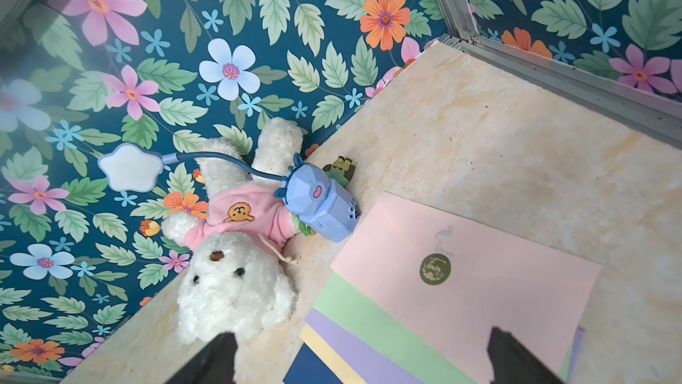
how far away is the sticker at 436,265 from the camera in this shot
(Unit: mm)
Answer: about 271 mm
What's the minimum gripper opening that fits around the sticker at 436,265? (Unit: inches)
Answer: about 1.1 in
